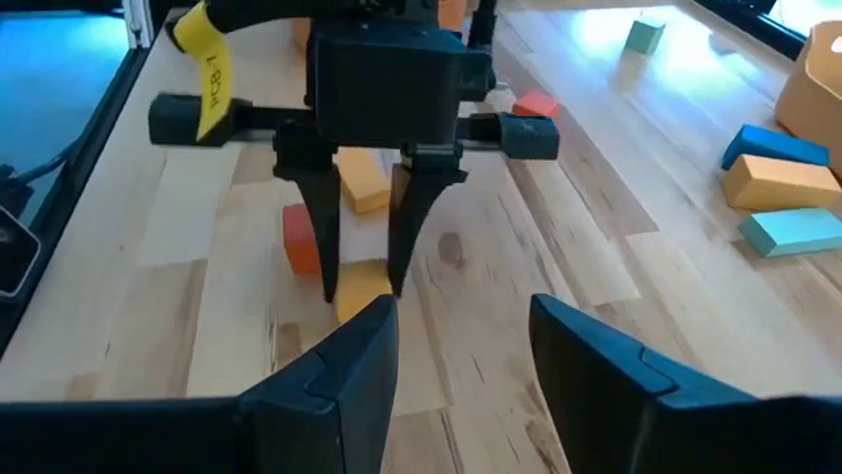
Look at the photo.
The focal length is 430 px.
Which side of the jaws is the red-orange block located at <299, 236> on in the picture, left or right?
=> left
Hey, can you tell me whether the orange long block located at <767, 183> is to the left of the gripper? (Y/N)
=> N
